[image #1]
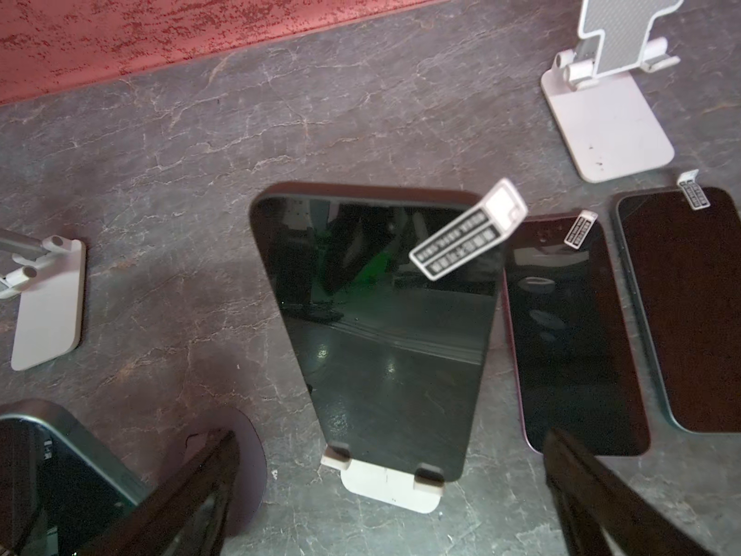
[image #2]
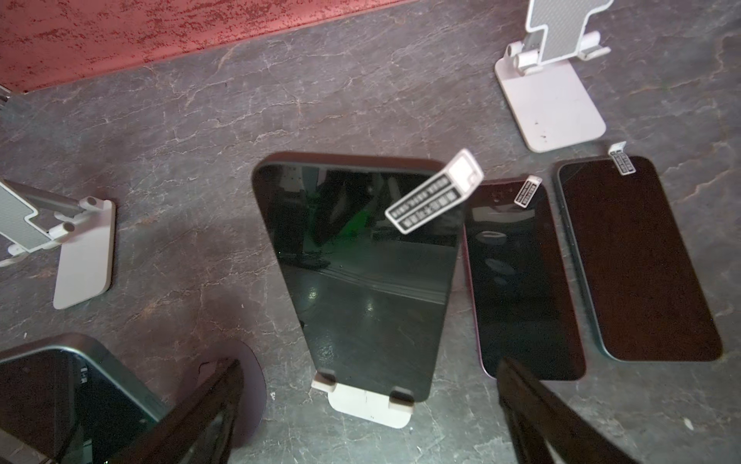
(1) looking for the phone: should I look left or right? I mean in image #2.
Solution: right
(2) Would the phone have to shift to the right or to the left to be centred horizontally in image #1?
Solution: left
